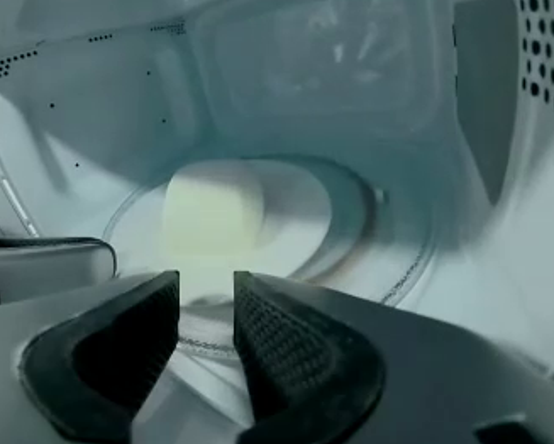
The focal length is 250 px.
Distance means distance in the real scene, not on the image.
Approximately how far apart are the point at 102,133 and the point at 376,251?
256 millimetres

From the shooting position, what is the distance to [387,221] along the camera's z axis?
16.5 cm

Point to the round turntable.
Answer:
(404, 227)

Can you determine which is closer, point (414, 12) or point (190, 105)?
point (414, 12)

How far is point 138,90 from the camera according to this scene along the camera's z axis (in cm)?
23.1

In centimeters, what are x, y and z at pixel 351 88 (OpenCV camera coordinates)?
(7.9, -12.5, 23.5)

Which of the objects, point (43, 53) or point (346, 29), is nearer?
point (43, 53)

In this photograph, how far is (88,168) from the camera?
0.203 metres

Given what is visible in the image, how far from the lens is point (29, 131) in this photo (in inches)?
5.37

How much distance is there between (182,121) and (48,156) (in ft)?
0.580

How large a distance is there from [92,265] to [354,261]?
13.7cm

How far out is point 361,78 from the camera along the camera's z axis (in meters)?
0.225

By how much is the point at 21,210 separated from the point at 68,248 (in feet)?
0.407

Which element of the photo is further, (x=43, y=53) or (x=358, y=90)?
(x=358, y=90)

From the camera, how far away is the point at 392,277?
0.445 ft

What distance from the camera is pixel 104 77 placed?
0.612 feet

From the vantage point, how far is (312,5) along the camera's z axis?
0.192 meters

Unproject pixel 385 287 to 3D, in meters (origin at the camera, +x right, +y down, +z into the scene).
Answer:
(0.053, 0.033, 0.132)
